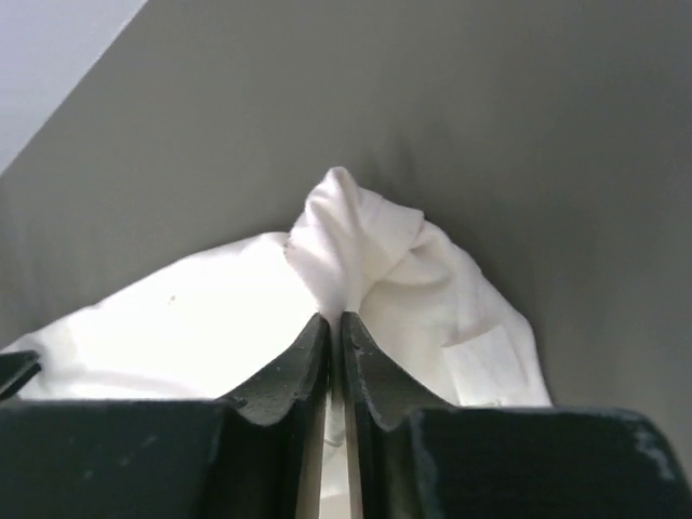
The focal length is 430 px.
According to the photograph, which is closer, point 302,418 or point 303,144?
point 302,418

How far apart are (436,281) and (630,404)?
8.1cm

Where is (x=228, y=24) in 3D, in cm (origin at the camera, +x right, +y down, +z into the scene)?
(-7.2, -14.7, 25.8)

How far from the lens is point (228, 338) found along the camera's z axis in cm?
27.9

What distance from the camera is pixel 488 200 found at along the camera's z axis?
0.173m

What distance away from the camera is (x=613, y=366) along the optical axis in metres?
0.150

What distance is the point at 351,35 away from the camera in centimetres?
20.5

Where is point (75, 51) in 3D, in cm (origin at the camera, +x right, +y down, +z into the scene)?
(-22.6, -17.7, 34.9)

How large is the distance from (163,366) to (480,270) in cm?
26.5

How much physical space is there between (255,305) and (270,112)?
11.4cm

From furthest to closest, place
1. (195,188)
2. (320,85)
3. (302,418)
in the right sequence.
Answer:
(195,188)
(320,85)
(302,418)

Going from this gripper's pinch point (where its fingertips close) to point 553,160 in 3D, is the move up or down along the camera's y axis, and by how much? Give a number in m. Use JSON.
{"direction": "up", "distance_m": 0.058}

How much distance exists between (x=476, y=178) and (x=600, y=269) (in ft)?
0.191

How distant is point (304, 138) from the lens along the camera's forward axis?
23.0cm

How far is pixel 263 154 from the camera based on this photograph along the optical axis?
0.823 ft

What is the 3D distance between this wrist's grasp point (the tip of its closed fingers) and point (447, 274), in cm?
5.1

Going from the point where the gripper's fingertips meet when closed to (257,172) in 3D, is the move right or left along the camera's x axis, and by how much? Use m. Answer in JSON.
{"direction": "left", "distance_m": 0.049}

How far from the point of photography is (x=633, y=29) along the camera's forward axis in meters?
0.138

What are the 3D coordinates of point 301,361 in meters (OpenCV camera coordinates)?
(-0.010, 0.023, 0.098)

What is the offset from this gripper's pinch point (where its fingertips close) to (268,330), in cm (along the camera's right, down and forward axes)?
(-4.3, 2.0, 10.6)

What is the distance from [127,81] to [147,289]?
16.9 centimetres

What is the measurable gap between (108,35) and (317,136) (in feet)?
0.791

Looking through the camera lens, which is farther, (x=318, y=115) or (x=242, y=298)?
(x=242, y=298)

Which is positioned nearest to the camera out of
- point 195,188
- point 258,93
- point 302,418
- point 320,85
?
point 302,418

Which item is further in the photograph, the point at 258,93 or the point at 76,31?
the point at 76,31

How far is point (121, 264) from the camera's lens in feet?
1.231

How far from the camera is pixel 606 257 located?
149mm
